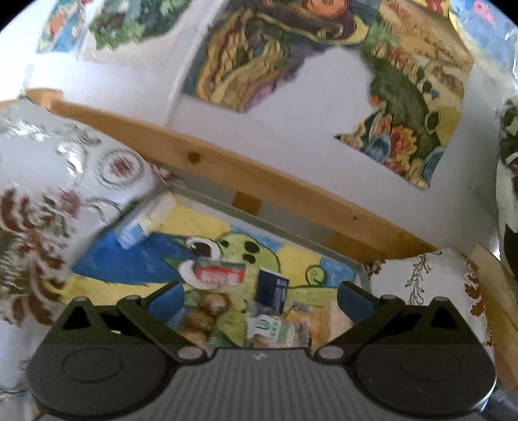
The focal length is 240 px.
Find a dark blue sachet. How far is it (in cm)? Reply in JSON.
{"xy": [271, 289], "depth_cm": 31.2}
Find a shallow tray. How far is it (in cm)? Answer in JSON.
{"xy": [363, 269], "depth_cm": 37.7}
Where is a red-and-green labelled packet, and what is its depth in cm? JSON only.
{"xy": [220, 271], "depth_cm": 28.8}
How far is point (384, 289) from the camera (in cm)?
33.8
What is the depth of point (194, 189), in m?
0.389
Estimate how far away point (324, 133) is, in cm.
40.7
